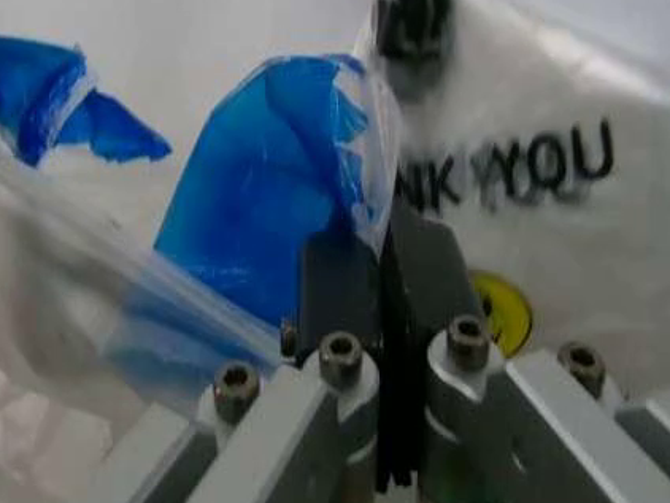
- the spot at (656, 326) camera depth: 35 centimetres
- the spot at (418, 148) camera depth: 41 centimetres
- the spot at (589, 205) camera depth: 35 centimetres
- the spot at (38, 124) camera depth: 26 centimetres
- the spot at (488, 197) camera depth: 39 centimetres
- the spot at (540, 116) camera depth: 36 centimetres
